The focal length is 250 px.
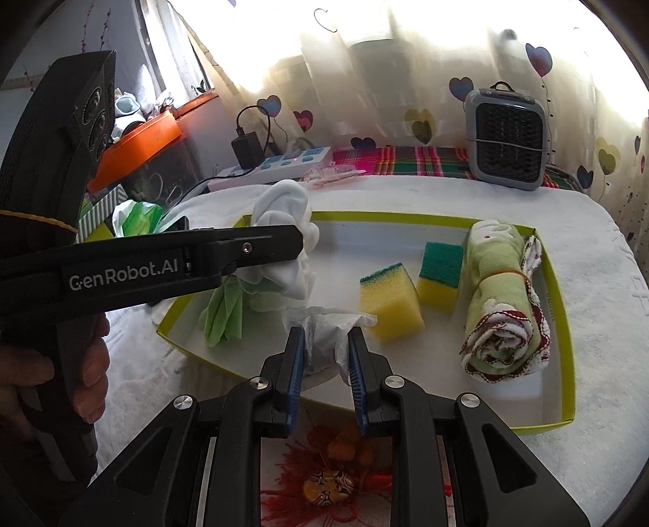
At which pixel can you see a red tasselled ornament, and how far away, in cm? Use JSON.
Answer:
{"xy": [328, 482], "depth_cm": 9.3}

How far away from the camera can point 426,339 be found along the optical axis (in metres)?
0.15

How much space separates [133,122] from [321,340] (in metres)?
0.58

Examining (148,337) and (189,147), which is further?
(189,147)

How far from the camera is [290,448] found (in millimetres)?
121

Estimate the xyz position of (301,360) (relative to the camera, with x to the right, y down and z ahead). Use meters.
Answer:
(-0.009, 0.036, 0.098)

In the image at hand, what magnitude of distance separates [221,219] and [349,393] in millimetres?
300

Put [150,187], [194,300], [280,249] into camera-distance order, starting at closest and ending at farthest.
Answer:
[280,249], [194,300], [150,187]

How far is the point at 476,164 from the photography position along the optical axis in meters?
0.26

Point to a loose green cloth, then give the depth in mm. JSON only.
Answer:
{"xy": [227, 311], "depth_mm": 169}

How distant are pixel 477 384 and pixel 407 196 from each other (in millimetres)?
222

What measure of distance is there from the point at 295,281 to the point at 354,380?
6.8 centimetres

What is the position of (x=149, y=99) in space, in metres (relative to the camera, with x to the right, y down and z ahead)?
(-0.414, -0.413, 0.379)

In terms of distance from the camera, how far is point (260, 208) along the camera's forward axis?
0.463ft

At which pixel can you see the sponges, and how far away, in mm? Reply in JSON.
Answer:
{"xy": [390, 301], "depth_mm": 131}

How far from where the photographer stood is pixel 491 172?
25.4 centimetres

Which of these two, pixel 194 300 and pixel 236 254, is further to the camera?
pixel 194 300

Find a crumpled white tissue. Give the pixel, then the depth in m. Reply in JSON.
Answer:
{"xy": [324, 319], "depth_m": 0.118}

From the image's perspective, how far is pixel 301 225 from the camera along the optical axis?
14.7 cm

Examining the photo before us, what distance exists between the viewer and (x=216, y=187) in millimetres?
454

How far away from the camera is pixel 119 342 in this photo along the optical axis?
216 mm
